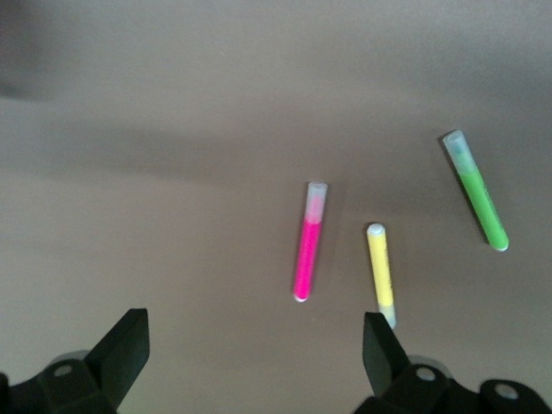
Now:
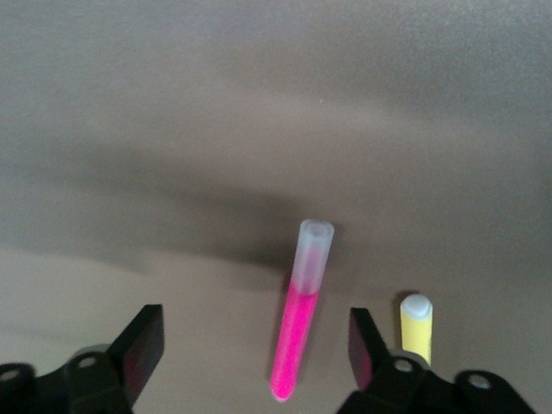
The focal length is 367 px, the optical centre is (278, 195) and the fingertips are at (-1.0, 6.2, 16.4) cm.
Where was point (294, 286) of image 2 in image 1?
[307, 219]
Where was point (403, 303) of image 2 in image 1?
[368, 228]
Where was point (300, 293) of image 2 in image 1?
[311, 224]
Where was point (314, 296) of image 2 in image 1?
[319, 224]
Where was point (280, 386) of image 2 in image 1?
[299, 291]
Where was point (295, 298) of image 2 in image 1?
[308, 227]
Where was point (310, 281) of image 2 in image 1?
[316, 215]
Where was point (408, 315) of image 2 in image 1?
[371, 234]
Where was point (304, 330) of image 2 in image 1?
[315, 247]
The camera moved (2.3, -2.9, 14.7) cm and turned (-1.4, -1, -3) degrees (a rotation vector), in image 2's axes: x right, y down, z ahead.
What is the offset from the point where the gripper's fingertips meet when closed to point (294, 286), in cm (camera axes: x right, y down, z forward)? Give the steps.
Same point in image 1: (307, 219)
Lens distortion: small
With the camera's turn undone = (307, 219) rotated by (1.4, 1, 3) degrees = (312, 212)
Parallax in y = 212 − 286 = -74 px
Pixels from centre = 212 − 195 = 17 px
Depth = (focal length × move down − pixels from centre × move ahead) ÷ parallax = (367 × (-2.9) − 17 × 14.7) ÷ (-74) = (-1064.3 − 249.9) ÷ (-74) = -1314.2 ÷ (-74) = 17.8 cm
Right of the camera = (x − centre x) × depth ÷ focal length = (294 − 278) × 17.8 ÷ 367 = 0.8 cm
Down from the camera = (y − centre y) × depth ÷ focal length = (286 − 195) × 17.8 ÷ 367 = 4.4 cm
Offset = (right, down, depth) − fingertips = (0.8, 4.4, 17.8) − (-1.0, 6.2, 16.4) = (1.8, -1.8, 1.4) cm
If I closed now, would that point be between the fingertips? maybe
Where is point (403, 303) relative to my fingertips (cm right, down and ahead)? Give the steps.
Same point in image 1: (368, 228)
Lens distortion: small
With the camera's turn undone = (368, 228) rotated by (1.4, 1, 3) degrees = (373, 224)
Parallax in y = 224 − 303 = -79 px
Pixels from centre = 224 − 195 = 29 px
Depth = (focal length × move down − pixels from centre × move ahead) ÷ parallax = (367 × (-2.9) − 29 × 14.7) ÷ (-79) = (-1064.3 − 426.3) ÷ (-79) = -1490.6 ÷ (-79) = 18.9 cm
Right of the camera = (x − centre x) × depth ÷ focal length = (403 − 278) × 18.9 ÷ 367 = 6.4 cm
Down from the camera = (y − centre y) × depth ÷ focal length = (303 − 195) × 18.9 ÷ 367 = 5.6 cm
Offset = (right, down, depth) − fingertips = (6.4, 5.6, 18.9) − (-1.0, 6.2, 16.4) = (7.4, -0.6, 2.5) cm
If I closed now, would that point be between the fingertips? no
